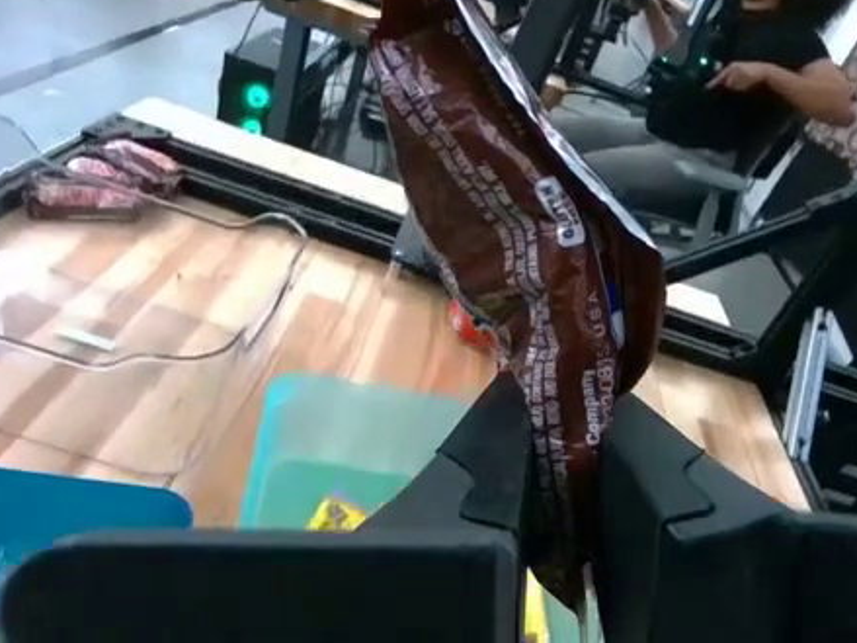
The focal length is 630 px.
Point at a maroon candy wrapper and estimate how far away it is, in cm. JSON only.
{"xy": [520, 260], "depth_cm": 8.6}
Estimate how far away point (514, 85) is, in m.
0.087
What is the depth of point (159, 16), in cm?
346.1
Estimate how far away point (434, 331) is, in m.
0.577
